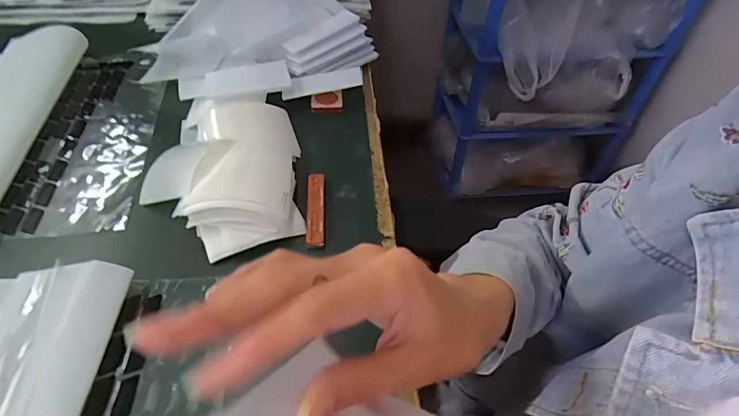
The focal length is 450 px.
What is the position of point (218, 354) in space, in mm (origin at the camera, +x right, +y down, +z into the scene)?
(-49, 47, 144)

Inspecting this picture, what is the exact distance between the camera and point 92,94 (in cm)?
42.9

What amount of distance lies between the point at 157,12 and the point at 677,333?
0.568 metres

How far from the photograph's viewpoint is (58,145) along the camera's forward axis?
379mm

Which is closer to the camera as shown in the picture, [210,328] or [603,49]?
[210,328]

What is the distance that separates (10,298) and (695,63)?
1233 mm

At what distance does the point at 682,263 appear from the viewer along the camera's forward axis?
0.238 m

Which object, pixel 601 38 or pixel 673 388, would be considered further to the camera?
pixel 601 38

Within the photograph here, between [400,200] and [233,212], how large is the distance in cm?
26.4

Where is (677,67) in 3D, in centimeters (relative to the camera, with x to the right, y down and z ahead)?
(68.8, -31.3, 99.5)

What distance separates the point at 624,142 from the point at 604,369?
3.584 feet

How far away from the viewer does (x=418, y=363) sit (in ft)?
0.609

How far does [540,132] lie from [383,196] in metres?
0.891

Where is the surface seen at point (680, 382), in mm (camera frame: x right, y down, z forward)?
(124, 69, 177)

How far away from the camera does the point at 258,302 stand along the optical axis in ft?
0.505

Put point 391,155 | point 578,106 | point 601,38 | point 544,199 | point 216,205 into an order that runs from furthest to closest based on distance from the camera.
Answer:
1. point 391,155
2. point 544,199
3. point 578,106
4. point 601,38
5. point 216,205

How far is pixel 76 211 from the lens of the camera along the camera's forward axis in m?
0.329

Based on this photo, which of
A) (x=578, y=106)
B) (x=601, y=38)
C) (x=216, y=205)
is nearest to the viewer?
(x=216, y=205)

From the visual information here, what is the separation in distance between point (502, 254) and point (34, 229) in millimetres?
333

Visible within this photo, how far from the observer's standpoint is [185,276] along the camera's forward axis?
29.9cm

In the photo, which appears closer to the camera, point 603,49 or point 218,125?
point 218,125

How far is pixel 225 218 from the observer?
0.302m

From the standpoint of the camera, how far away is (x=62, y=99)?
0.425 m
